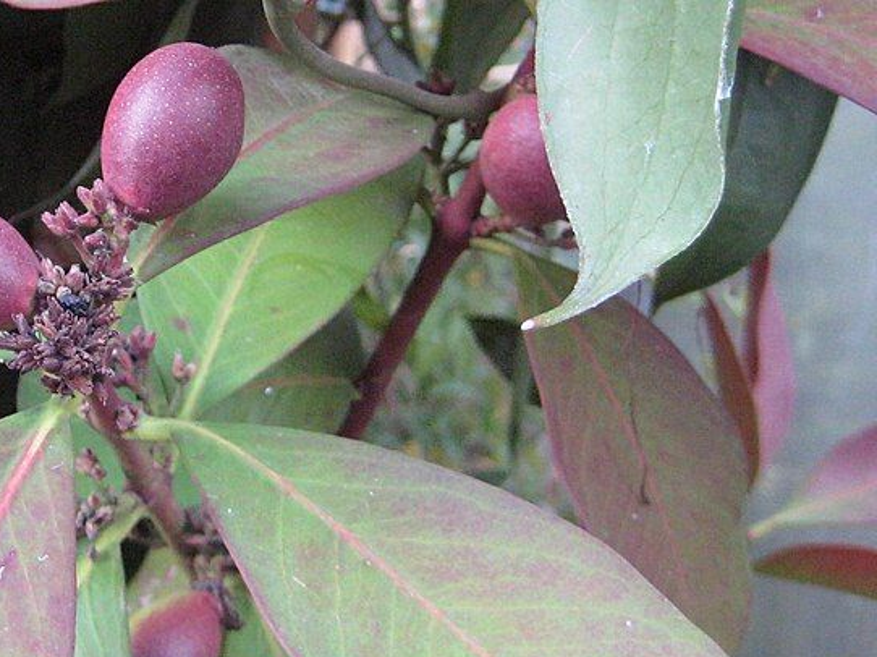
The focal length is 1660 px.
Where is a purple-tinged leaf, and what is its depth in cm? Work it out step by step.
Position in the image: (643, 450)
Edge pixels: (513, 250), (740, 638)
Apparent size = √((740 - 513)² + (638 - 250)²) = 450 px
Actual size ≈ 6.0 cm
Depth = focal length × actual size / apparent size = 1660 × 6.0 / 450 = 22.1 cm
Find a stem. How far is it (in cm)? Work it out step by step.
Position in the image: (416, 300)
Edge pixels: (348, 436), (478, 170)
Apparent size = √((478 - 348)² + (436 - 170)²) = 296 px
Actual size ≈ 4.3 cm
Depth = focal length × actual size / apparent size = 1660 × 4.3 / 296 = 24.1 cm
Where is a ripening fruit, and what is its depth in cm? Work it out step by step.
Position in the image: (172, 130)
Edge pixels: (136, 216), (207, 47)
Apparent size = √((207 - 136)² + (216 - 47)²) = 183 px
Actual size ≈ 1.9 cm
Depth = focal length × actual size / apparent size = 1660 × 1.9 / 183 = 17.2 cm
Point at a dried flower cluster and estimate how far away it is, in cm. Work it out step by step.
Position in the image: (83, 305)
Edge pixels: (72, 394), (99, 182)
Apparent size = √((99 - 72)² + (394 - 182)²) = 214 px
Actual size ≈ 2.3 cm
Depth = focal length × actual size / apparent size = 1660 × 2.3 / 214 = 17.8 cm
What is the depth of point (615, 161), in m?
0.15
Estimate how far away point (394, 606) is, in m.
0.18
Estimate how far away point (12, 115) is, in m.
0.26
